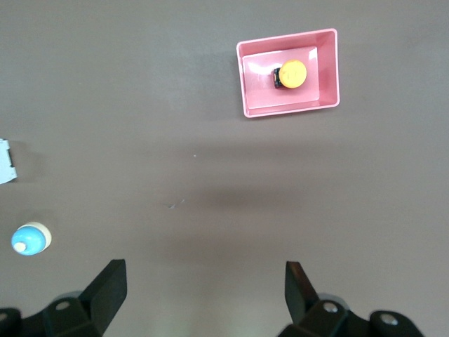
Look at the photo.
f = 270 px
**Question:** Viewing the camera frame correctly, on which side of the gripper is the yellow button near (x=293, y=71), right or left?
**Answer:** right

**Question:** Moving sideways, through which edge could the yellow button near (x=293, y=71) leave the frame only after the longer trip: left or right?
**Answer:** left

